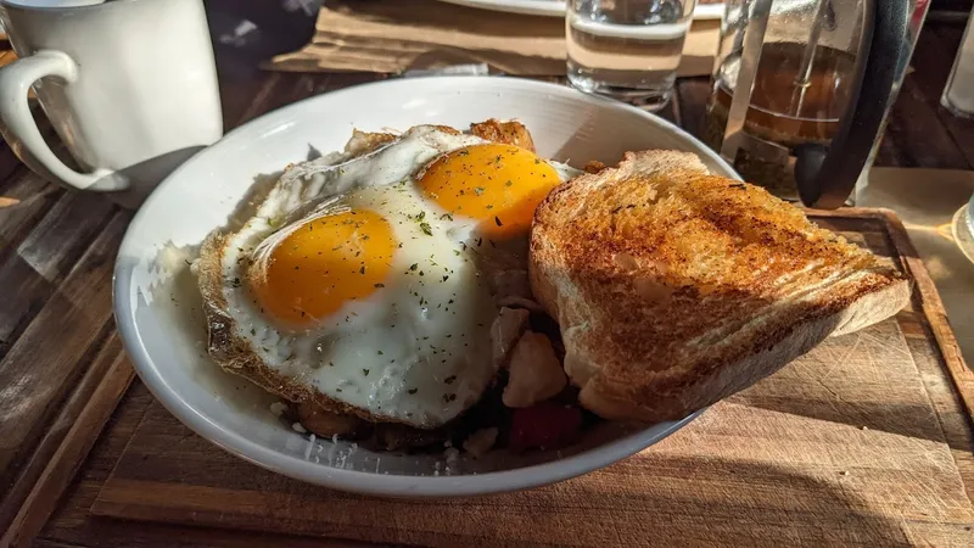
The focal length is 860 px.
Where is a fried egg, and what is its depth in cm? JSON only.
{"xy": [386, 270], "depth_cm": 29.4}
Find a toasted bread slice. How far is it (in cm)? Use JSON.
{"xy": [690, 283], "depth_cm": 28.2}
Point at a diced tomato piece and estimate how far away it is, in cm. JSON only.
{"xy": [544, 426], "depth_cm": 26.8}
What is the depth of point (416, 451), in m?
0.27
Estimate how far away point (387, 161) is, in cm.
33.8
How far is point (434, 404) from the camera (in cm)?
27.9
